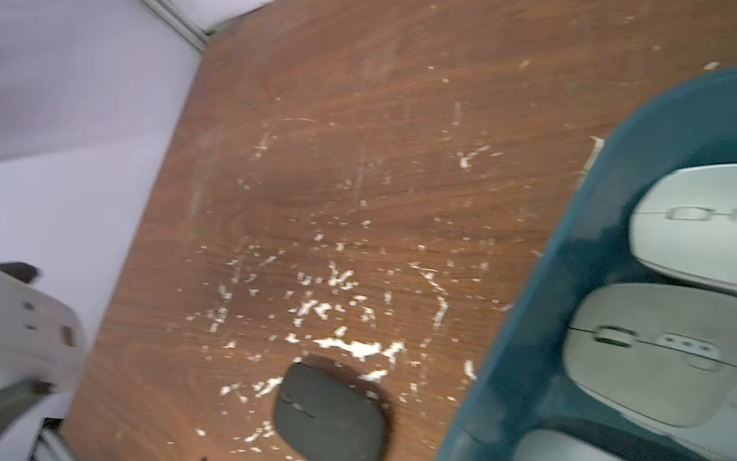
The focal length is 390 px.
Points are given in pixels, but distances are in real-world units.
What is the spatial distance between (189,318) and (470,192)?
350 mm

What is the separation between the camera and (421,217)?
1.046 feet

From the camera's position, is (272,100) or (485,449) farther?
(272,100)

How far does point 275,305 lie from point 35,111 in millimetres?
532

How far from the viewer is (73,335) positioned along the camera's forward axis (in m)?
0.20

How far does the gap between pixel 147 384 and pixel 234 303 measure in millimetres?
168

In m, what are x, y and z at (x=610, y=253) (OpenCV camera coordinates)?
(0.131, 0.013, 0.224)

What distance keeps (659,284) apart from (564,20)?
0.21 meters

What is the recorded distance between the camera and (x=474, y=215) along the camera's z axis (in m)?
0.29

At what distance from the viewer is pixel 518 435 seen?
0.21m

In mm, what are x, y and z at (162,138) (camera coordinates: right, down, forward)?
(-401, -165, 750)

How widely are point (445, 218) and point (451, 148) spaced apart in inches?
2.30

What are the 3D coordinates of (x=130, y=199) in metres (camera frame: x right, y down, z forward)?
(-0.435, -0.052, 0.690)

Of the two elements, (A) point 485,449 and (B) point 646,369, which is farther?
(A) point 485,449

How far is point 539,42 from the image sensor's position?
1.055ft

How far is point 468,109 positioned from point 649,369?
0.22 meters

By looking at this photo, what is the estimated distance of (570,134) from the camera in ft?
0.91

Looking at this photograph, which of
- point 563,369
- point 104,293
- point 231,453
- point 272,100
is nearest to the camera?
point 563,369

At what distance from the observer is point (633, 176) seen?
8.38 inches

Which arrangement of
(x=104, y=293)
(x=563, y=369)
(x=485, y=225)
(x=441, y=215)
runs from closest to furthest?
(x=563, y=369) → (x=485, y=225) → (x=441, y=215) → (x=104, y=293)

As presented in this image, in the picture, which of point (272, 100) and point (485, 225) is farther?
point (272, 100)

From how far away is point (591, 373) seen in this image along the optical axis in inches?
7.55

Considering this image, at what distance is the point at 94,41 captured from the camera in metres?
0.66
